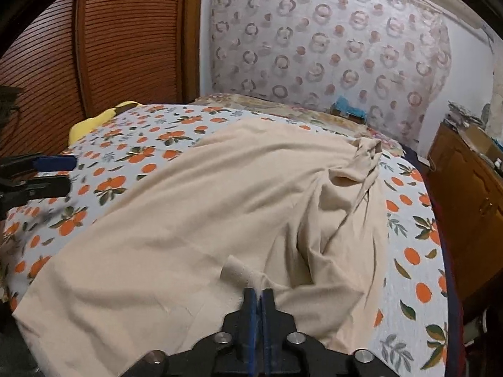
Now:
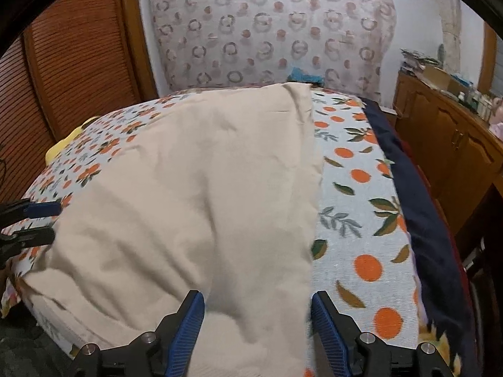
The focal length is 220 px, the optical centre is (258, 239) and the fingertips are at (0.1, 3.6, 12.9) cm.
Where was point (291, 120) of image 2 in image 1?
[364, 199]
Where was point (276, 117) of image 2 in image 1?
[346, 188]
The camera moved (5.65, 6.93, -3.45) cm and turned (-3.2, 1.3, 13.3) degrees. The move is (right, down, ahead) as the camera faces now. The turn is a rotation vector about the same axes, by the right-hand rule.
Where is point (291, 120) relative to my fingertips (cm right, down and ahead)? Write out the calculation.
In image 1: (364, 199)
Lens distortion: too large to triangulate
Depth ≈ 23.4 cm
Right of the camera ≈ 3.9 cm
Down from the camera ≈ -14.3 cm
From the fingertips = (right, down, depth) - fingertips = (3.9, -14.3, 23.4) - (0.1, 3.6, 12.9) = (3.8, -17.9, 10.5) cm
If I closed now, would that point be between the fingertips? no
